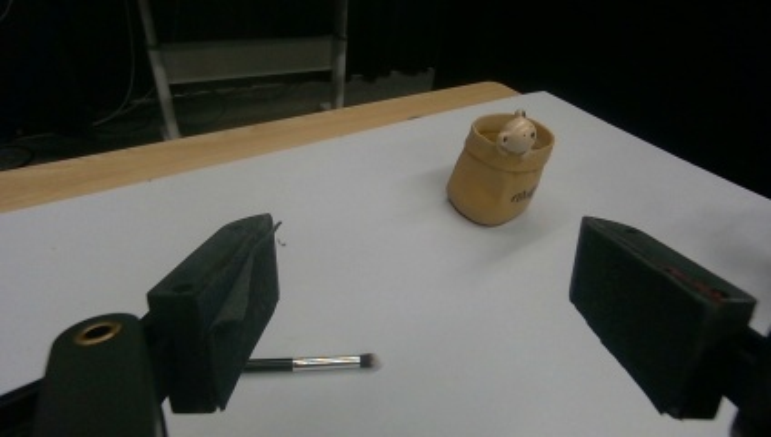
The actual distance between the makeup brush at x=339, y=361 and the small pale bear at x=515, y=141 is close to 0.205 m.
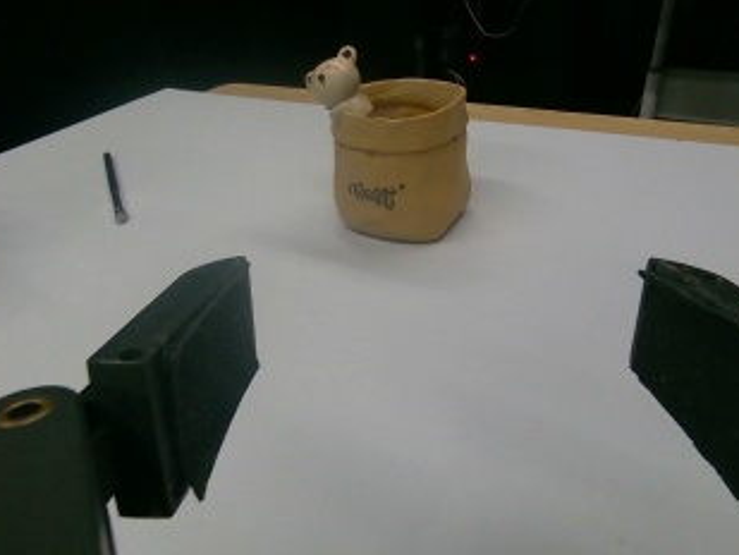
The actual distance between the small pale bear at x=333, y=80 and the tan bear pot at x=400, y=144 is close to 0.049 m.
